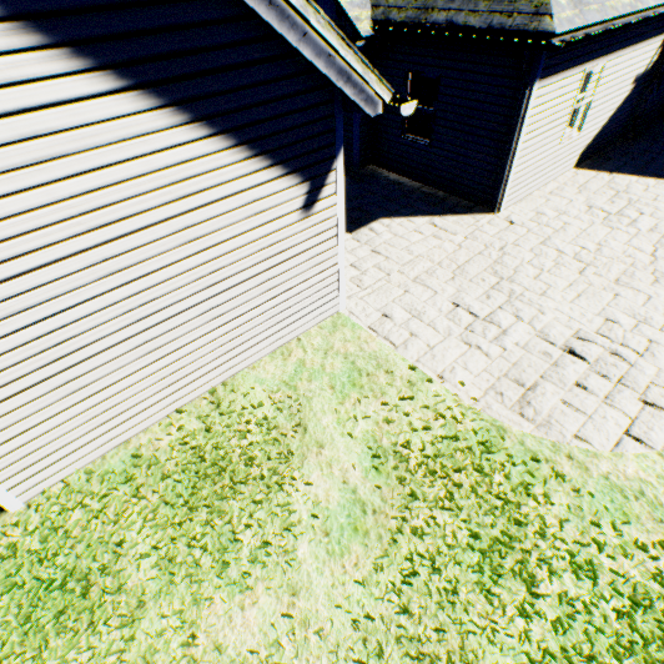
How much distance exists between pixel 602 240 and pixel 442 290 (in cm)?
381

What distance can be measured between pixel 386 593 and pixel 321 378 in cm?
272

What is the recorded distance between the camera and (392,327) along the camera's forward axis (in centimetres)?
662

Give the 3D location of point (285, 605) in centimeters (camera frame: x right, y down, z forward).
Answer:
(-46, 262, 399)

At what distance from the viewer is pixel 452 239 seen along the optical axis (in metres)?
8.45

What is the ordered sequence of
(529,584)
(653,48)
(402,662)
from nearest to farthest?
(402,662)
(529,584)
(653,48)

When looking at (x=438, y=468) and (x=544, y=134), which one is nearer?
(x=438, y=468)

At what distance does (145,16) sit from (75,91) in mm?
818

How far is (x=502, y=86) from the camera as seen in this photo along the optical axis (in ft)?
25.3

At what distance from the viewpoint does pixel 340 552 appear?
430 cm

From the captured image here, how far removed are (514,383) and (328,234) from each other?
3384mm

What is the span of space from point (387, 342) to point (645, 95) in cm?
1177

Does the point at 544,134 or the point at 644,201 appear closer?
the point at 544,134

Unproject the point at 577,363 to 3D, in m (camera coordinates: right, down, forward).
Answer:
(3.56, 0.44, 5.98)

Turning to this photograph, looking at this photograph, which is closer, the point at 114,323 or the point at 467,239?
the point at 114,323

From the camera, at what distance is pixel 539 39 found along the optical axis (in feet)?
22.1

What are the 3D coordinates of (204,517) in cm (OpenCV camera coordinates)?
(-145, 207, 458)

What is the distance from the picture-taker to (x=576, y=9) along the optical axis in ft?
22.7

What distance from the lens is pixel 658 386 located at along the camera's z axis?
5663mm

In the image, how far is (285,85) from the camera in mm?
4080

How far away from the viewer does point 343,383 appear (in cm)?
584

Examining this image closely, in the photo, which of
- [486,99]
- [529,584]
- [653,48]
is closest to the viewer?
[529,584]

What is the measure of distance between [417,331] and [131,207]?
4.51 metres
